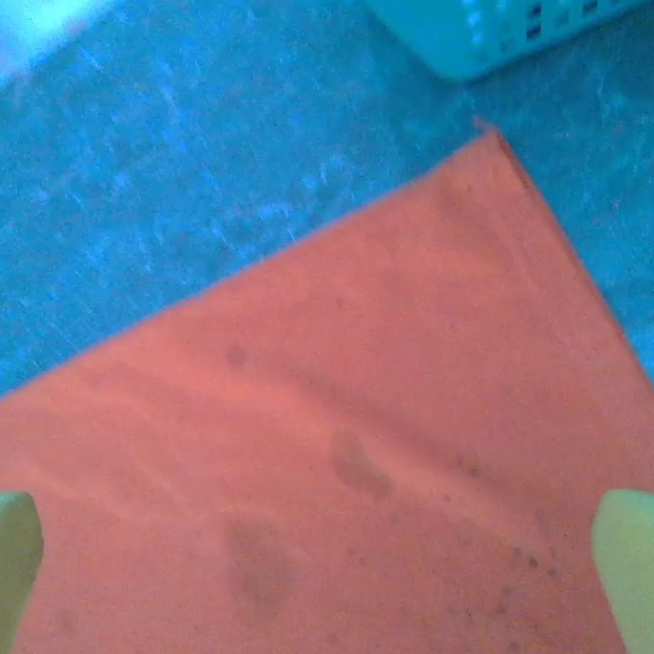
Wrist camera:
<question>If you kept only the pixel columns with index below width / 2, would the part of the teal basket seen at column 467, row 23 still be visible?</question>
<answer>No</answer>
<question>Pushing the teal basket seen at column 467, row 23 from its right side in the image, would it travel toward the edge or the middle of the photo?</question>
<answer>The middle</answer>
